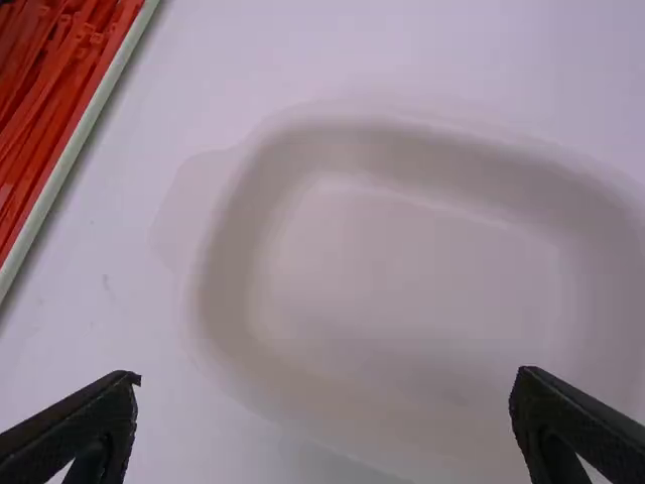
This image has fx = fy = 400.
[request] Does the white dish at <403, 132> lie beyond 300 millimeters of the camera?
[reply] No.
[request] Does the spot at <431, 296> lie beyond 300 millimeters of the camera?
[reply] No.
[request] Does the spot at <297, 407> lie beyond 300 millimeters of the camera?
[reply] No.
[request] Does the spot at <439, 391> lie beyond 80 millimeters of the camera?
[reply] Yes.
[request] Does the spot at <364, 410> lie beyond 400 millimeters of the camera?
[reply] No.
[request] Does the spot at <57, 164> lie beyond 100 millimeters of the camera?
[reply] Yes.
